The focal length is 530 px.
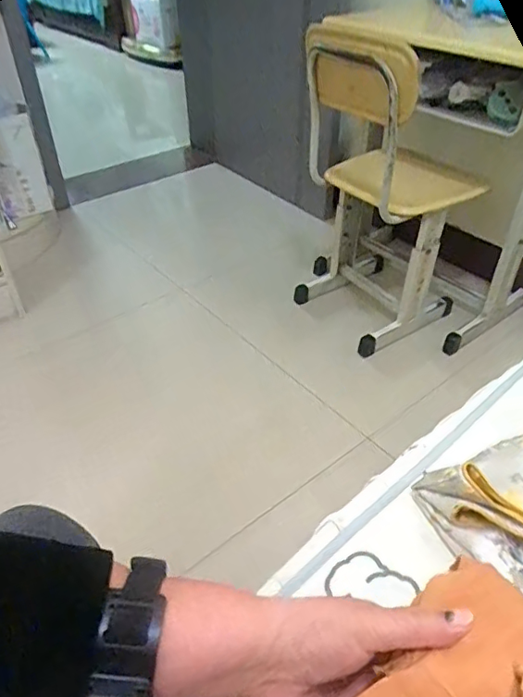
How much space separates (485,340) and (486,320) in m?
0.058

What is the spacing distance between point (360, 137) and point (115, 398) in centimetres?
111.6

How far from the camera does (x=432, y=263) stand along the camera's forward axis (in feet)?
4.449

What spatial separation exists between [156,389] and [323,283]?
2.024ft

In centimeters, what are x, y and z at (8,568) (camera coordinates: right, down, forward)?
(-14.1, 12.3, 29.5)

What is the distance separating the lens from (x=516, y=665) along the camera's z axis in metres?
0.275

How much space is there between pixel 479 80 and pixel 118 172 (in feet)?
4.438

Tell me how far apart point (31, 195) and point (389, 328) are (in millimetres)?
1128

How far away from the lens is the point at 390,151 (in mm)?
1063

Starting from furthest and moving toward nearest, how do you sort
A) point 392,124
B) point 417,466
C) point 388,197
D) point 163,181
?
point 163,181, point 388,197, point 392,124, point 417,466

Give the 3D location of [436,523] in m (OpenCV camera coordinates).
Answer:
(0.174, 0.174, 0.523)

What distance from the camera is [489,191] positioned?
48.94 inches

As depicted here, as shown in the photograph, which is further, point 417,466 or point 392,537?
point 417,466

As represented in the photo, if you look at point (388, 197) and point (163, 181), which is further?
point (163, 181)

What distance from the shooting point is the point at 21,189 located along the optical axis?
1531 mm

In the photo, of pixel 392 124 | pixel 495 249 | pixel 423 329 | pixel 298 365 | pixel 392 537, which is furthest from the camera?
pixel 298 365

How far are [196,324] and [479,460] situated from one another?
1133 millimetres

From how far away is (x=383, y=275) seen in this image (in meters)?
1.908

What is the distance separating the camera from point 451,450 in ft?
1.974

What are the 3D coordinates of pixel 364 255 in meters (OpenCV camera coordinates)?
(0.358, -0.326, 1.827)

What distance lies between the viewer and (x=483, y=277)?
4.639ft

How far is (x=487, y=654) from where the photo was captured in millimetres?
280

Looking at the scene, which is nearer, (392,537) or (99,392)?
(392,537)
